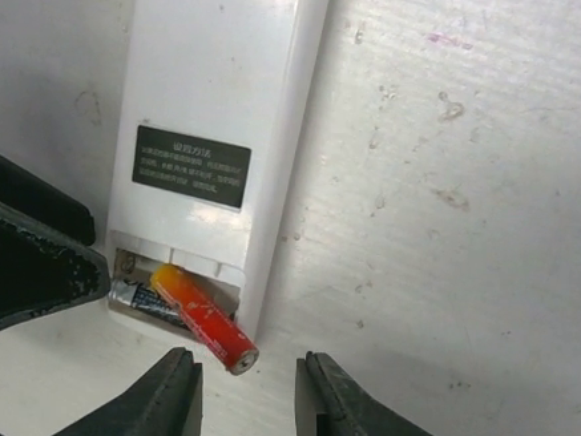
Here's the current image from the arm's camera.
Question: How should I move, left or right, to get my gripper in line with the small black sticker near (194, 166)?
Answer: Left.

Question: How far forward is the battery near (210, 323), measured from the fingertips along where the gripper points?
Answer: 0.7 in.

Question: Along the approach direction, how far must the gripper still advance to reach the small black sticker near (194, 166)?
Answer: 2.0 in.

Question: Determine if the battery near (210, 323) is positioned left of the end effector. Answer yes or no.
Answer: Yes.

